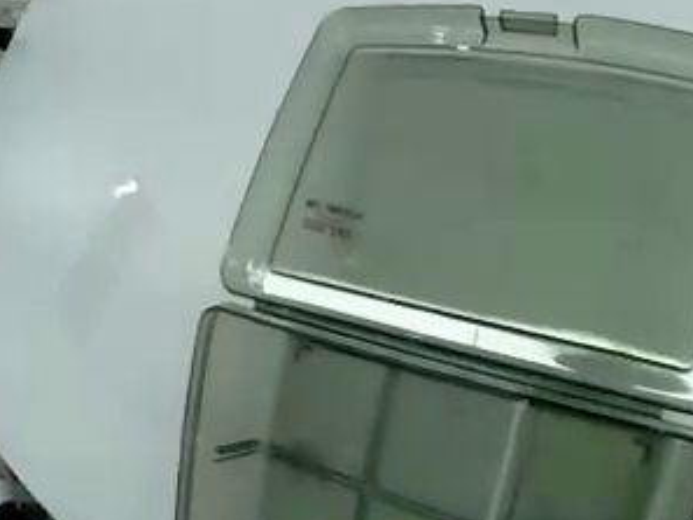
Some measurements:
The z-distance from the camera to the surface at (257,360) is eighteen centimetres.
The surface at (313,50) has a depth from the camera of eighteen centimetres.
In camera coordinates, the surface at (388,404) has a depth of seventeen centimetres.
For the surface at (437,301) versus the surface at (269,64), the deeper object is the surface at (269,64).
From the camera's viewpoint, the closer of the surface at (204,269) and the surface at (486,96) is the surface at (486,96).
